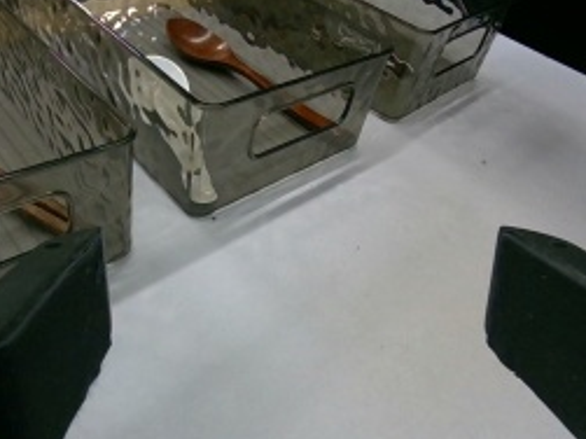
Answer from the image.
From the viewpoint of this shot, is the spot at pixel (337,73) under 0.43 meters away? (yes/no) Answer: yes
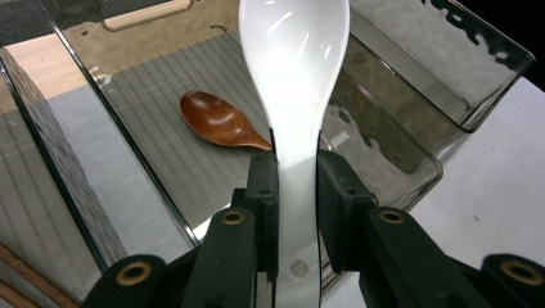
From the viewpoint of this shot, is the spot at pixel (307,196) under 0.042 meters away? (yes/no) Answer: no
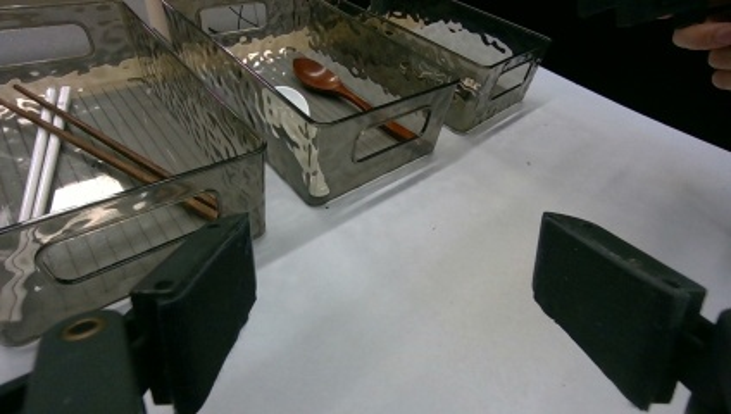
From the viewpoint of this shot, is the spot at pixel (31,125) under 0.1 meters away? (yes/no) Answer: no
